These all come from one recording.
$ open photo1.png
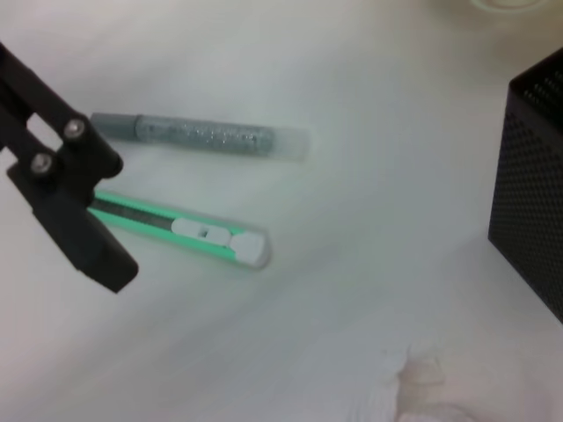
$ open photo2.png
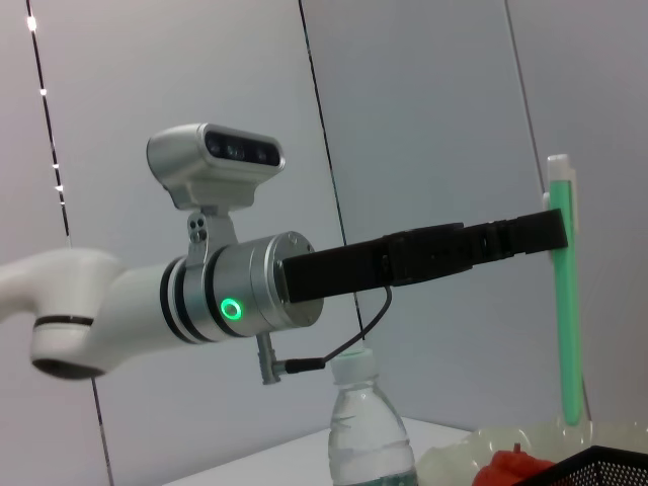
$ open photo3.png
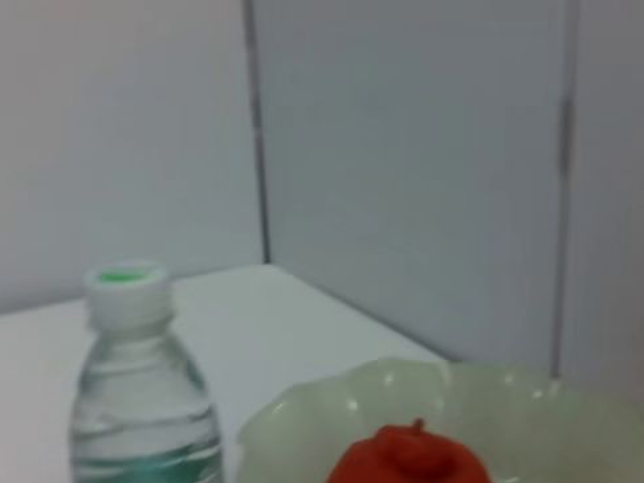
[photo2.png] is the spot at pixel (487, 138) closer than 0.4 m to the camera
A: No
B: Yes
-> A
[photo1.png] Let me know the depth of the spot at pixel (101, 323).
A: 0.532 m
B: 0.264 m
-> B
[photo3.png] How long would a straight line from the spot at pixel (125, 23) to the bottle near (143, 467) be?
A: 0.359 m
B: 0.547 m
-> B
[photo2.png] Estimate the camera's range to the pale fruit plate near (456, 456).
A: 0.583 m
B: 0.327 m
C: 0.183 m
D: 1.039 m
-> A
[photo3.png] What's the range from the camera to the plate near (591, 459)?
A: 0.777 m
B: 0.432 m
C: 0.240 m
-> B
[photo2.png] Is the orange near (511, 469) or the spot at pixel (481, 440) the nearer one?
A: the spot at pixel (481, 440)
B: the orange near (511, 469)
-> B
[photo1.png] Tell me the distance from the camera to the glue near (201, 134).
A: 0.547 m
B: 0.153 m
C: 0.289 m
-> C
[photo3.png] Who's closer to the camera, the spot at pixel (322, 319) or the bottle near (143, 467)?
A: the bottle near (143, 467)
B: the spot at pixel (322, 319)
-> A
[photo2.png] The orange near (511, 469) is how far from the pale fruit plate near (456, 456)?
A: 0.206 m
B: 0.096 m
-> B
